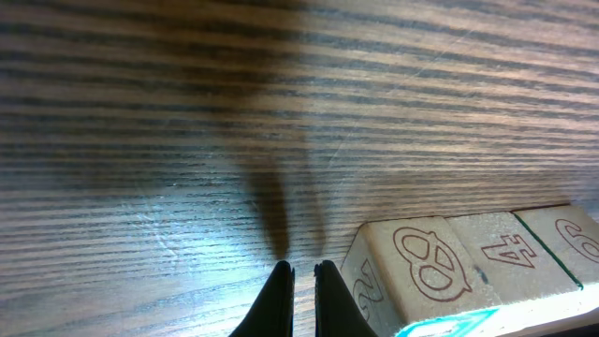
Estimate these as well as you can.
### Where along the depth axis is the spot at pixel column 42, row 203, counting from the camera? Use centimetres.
Approx. 6.1 cm.

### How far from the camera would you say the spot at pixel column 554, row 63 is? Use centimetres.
Approx. 6.6 cm.

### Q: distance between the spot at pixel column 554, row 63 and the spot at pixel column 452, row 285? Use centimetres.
Approx. 5.9 cm.

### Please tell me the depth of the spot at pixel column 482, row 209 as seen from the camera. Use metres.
Approx. 0.103 m.

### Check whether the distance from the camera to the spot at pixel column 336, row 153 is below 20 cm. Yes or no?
Yes.

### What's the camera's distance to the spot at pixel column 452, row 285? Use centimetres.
Approx. 8.2 cm.

